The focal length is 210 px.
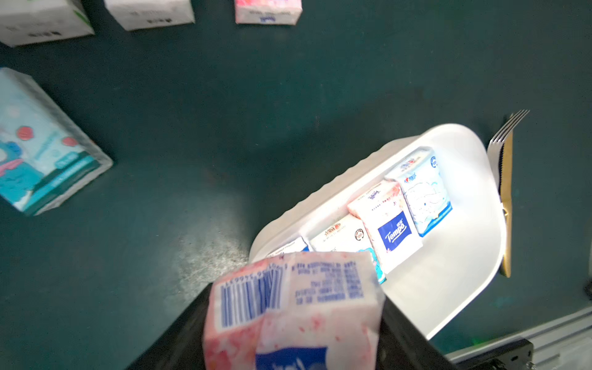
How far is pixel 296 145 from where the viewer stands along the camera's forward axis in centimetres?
20.1

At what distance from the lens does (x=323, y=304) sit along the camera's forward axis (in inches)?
2.49

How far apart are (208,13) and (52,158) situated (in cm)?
14.9

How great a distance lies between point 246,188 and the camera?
0.195m

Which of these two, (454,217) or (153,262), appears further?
(454,217)

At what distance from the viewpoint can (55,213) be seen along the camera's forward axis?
0.530 feet

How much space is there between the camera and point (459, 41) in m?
0.232

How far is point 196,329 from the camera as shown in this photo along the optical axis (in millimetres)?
66

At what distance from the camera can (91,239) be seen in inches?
6.66

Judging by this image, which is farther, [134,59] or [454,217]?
[454,217]

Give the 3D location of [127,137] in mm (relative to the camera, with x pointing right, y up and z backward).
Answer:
(-134, 32, -167)

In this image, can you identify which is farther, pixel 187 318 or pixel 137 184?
pixel 137 184

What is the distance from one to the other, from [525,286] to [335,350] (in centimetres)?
44.1

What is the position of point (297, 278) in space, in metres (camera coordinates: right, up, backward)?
(0.001, -0.030, -0.068)

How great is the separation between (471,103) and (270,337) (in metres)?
0.316

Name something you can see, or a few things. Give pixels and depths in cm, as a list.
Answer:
- pink packet (295, 289): 6.6 cm

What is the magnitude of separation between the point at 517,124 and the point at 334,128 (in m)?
0.259

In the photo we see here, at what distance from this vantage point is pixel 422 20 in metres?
0.218
